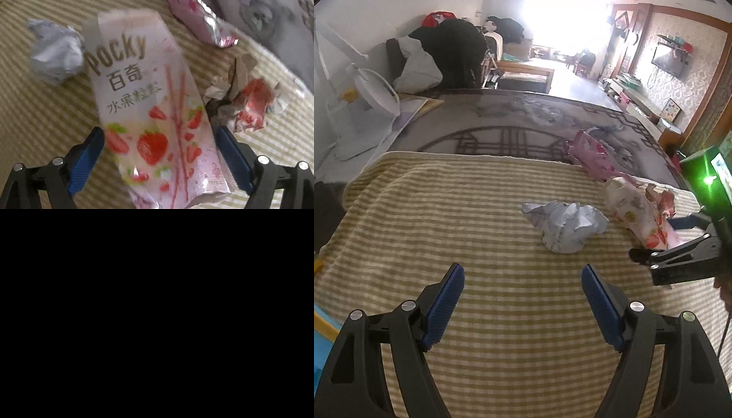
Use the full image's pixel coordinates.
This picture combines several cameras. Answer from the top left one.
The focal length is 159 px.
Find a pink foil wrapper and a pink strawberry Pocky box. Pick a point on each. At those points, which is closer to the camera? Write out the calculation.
Pink foil wrapper: pixel (192, 1), depth ≈ 13.7 cm
Pink strawberry Pocky box: pixel (151, 104), depth ≈ 10.0 cm
Comparison: 10.0 < 13.7
Closer: pink strawberry Pocky box
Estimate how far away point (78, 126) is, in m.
0.134
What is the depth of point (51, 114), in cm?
13.4
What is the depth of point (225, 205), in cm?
12.2
